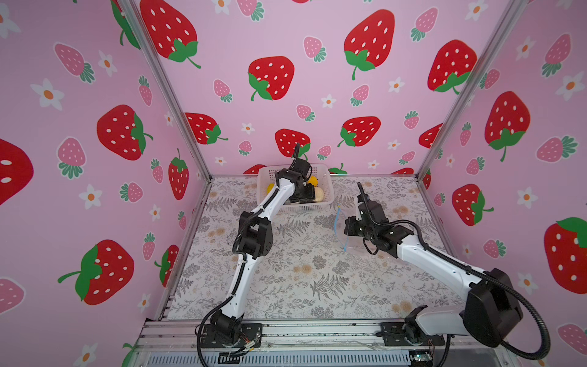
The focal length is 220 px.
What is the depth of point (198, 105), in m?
0.974
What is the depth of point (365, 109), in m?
0.986
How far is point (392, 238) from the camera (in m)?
0.591
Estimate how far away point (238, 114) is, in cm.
100.2
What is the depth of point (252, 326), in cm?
77.0
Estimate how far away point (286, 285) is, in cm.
86.6
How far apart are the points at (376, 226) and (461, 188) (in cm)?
57.3
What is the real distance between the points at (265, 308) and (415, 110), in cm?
103.4
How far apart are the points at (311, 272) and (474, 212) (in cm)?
68.9
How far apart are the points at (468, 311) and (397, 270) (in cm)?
46.9
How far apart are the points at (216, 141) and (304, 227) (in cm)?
60.3
